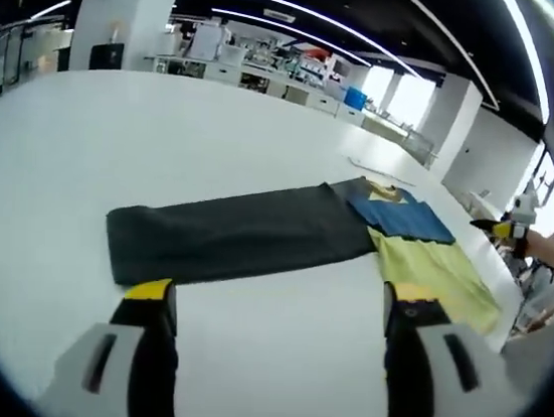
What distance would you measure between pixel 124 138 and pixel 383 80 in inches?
296.76

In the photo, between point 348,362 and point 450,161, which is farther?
point 450,161

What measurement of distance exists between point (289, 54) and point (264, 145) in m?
6.553

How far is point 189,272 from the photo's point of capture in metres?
0.164

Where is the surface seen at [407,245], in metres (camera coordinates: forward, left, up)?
(0.299, -0.215, -0.064)

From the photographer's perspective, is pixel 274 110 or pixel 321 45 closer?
pixel 274 110

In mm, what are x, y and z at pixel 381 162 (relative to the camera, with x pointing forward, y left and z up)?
(654, -361, 153)

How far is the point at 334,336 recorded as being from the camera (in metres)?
0.159

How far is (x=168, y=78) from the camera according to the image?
0.707m

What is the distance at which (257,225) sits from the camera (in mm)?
237

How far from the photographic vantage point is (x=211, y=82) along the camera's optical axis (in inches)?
32.51

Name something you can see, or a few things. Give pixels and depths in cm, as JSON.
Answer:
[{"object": "white table", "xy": [149, 140], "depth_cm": 29.6}, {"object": "dark grey rectangular template", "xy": [234, 233], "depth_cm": 21.6}]

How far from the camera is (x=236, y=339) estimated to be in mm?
135

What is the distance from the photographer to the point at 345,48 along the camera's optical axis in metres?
5.421

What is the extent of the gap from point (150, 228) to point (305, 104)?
8.008ft

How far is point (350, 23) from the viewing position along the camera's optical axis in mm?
3455

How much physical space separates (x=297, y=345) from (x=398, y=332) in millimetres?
100

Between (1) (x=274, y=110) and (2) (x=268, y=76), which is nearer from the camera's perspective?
(1) (x=274, y=110)
